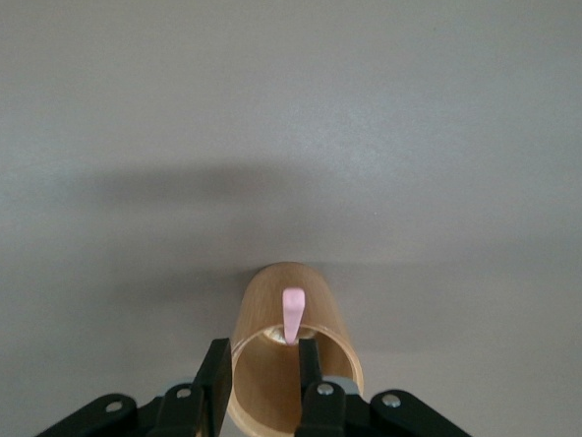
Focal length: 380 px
Operator: what is distance between the point at (19, 22) and the point at (436, 129)
Report lengths in centimetres. Round it. Tell me briefly.
Robot: About 36 cm.
Operator: Find the depth of the point at (494, 33). Report lengths in centimetres. Round it. Tell me briefly.
Robot: Close to 32 cm.
Operator: Report the depth value at the point at (19, 22). Report lengths in centimetres. Round it. Tell me briefly.
Robot: I'd estimate 31 cm.
